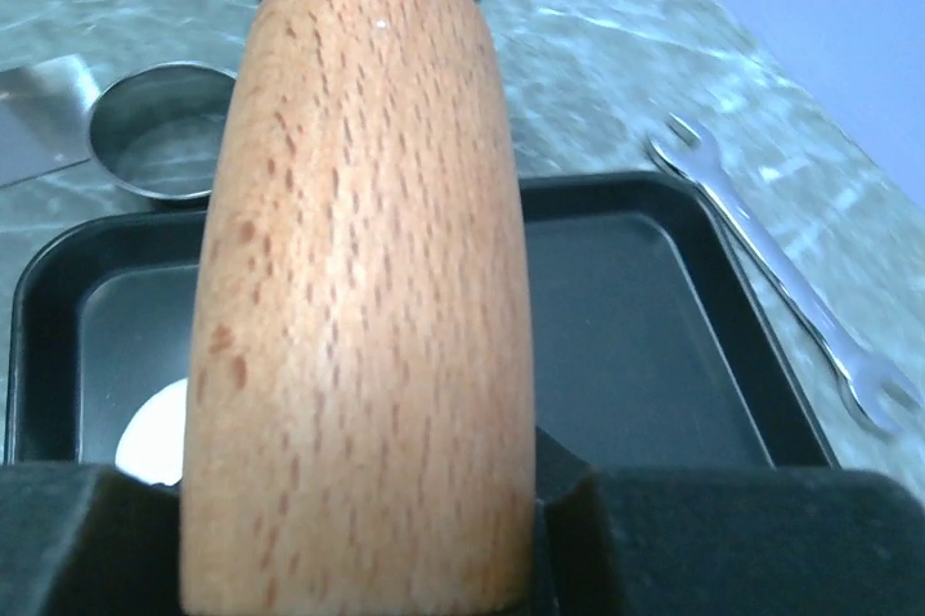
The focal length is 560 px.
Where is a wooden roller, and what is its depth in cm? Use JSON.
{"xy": [357, 489], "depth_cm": 4.0}
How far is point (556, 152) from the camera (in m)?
0.342
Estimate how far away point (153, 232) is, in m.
0.249
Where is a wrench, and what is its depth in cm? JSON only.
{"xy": [869, 373], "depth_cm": 30.9}
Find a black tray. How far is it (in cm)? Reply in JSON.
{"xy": [668, 391], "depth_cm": 28.7}
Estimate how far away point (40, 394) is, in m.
0.217
